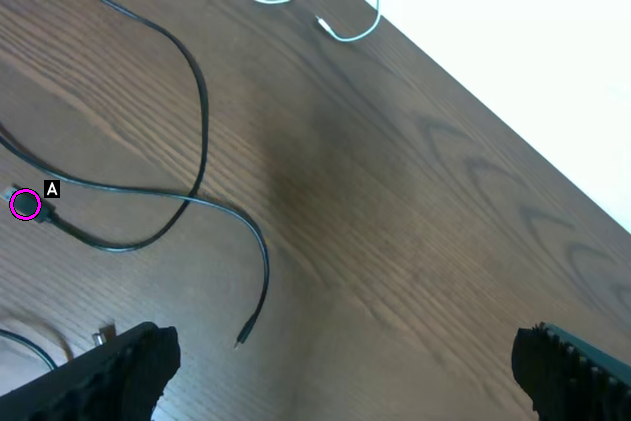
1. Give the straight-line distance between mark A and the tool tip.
approx. 37.3 cm
